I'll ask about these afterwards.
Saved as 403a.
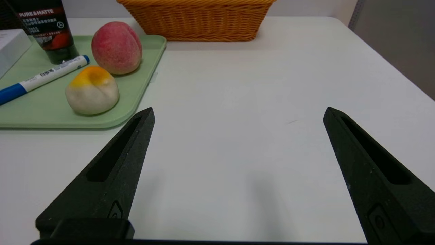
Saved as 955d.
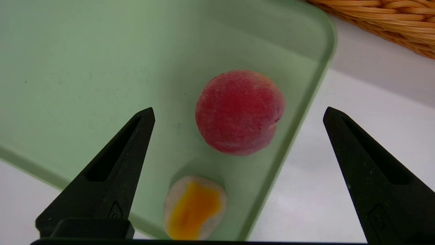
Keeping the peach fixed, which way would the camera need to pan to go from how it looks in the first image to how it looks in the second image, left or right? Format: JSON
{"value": "left"}

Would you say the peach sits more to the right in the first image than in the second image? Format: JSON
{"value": "no"}

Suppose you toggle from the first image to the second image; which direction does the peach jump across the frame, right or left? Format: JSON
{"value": "right"}

